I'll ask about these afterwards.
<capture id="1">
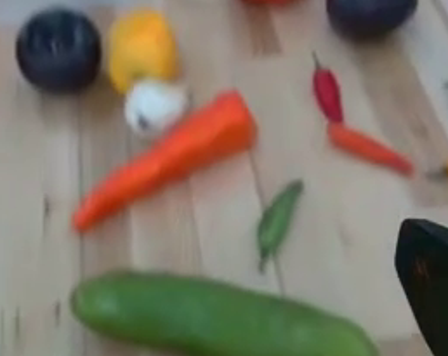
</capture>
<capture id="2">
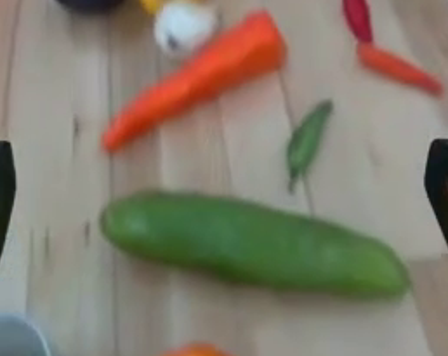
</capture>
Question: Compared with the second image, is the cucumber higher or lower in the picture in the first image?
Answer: lower

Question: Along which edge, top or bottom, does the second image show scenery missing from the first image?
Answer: bottom

